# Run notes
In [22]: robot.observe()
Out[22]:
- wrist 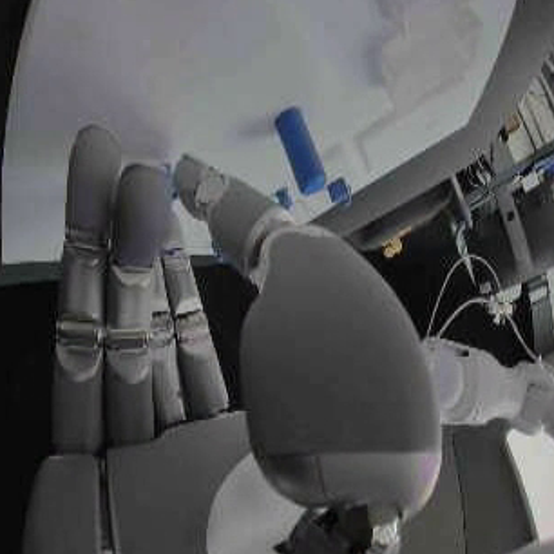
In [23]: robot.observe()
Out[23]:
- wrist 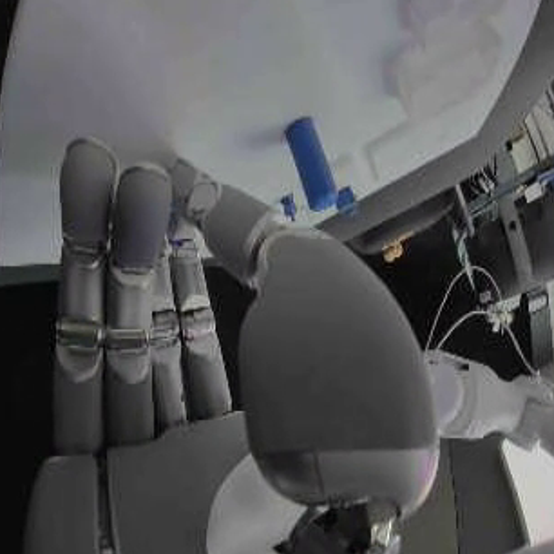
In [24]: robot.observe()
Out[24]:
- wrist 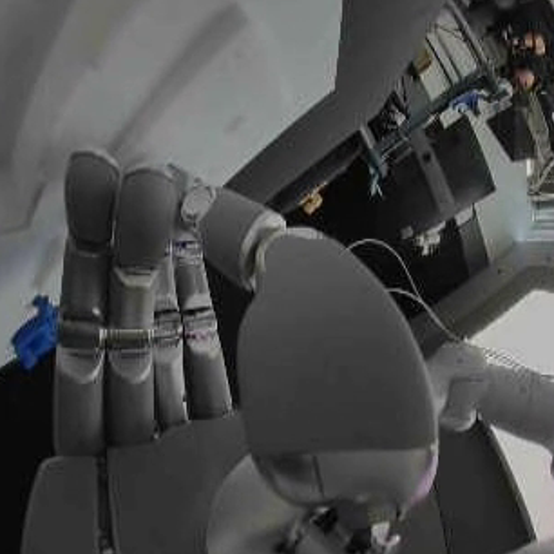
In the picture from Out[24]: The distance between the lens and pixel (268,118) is 16.7 centimeters.
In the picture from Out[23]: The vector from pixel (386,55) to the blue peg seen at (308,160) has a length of 6.5 centimeters.
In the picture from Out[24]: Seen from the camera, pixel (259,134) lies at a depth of 18.4 centimeters.
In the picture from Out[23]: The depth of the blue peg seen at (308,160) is 11.4 centimeters.
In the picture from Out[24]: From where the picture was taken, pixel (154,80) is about 6.7 centimeters away.
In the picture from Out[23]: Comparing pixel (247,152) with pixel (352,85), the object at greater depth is pixel (247,152).
